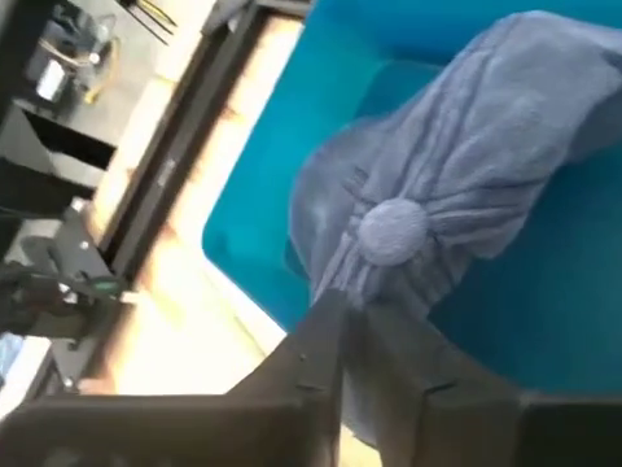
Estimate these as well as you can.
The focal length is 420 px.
Q: How do pixel (268,44) and pixel (219,371) compare, which is closer to the camera?
A: Pixel (219,371).
Q: Of the two, pixel (143,349) and pixel (421,384), which one is farther back?
A: Pixel (143,349).
Q: How much is the distance from pixel (143,349) to pixel (219,371)? (Unit: mm)
A: 113 millimetres.
Q: Distance from pixel (268,44) to pixel (421,384)? (Unit: mm)
A: 382 millimetres.
Q: For this image, determine the depth of pixel (467,380). (Unit: mm)
A: 62 millimetres.
